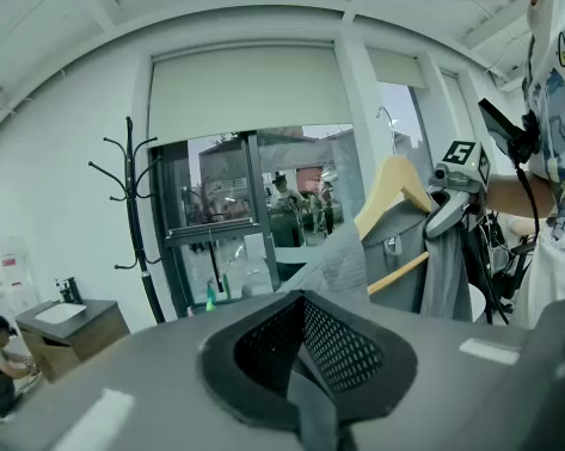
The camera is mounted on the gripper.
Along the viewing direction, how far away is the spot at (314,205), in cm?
140.9 cm
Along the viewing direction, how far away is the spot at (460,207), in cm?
20.5 cm
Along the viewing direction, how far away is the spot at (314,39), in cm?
105.2 cm
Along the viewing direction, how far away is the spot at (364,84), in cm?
101.1 cm
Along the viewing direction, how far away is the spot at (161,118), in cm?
107.8 cm
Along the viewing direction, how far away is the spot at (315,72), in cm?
111.8 cm
